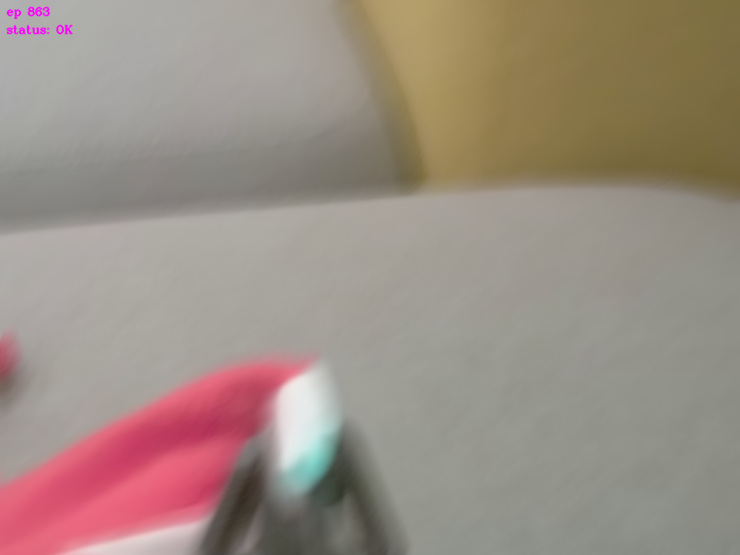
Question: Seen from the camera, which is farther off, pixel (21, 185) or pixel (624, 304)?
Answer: pixel (21, 185)

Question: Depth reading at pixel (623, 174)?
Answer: 557 millimeters

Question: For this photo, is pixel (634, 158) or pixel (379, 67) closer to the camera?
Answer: pixel (634, 158)

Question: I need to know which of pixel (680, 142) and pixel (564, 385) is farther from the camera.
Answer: pixel (680, 142)

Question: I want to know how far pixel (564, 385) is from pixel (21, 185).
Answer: 400 millimeters

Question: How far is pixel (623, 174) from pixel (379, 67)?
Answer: 231 millimeters

